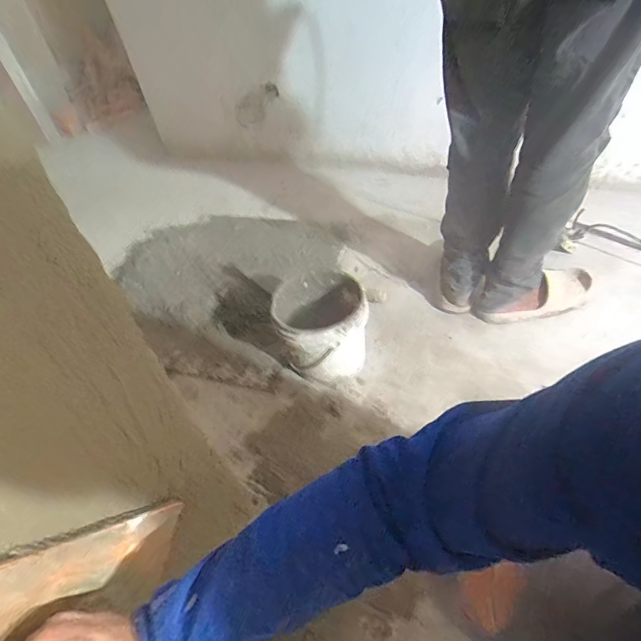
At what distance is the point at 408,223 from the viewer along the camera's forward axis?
4.442ft

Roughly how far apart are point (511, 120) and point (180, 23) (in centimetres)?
140.7

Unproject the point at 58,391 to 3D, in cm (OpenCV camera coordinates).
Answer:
(-18.1, 4.9, 28.8)

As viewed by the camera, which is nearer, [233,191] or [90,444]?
[90,444]

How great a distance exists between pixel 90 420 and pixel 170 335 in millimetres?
810

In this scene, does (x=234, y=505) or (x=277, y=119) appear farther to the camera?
(x=277, y=119)

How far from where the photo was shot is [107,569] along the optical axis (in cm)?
34.2

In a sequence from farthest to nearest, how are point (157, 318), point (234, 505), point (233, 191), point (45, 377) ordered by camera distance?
point (233, 191)
point (157, 318)
point (234, 505)
point (45, 377)

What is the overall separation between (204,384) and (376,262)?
0.594m

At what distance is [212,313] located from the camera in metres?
1.118

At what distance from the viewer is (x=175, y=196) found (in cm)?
167.3

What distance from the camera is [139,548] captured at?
1.203 ft

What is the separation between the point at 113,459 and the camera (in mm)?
344

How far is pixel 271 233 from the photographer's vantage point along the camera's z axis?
54.71 inches

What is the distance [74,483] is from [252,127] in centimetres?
166.7

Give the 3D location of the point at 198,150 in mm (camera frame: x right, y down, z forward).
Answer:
(-573, -801, 1965)

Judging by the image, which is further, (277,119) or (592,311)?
(277,119)

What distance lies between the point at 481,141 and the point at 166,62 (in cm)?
147.7

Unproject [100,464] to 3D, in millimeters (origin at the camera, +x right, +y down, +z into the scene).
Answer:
(-176, 115, 333)

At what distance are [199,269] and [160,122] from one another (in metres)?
1.110

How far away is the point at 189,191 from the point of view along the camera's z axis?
1.656 metres

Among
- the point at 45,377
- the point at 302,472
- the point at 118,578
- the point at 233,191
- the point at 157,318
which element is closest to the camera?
the point at 45,377

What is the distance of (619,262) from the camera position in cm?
103.7
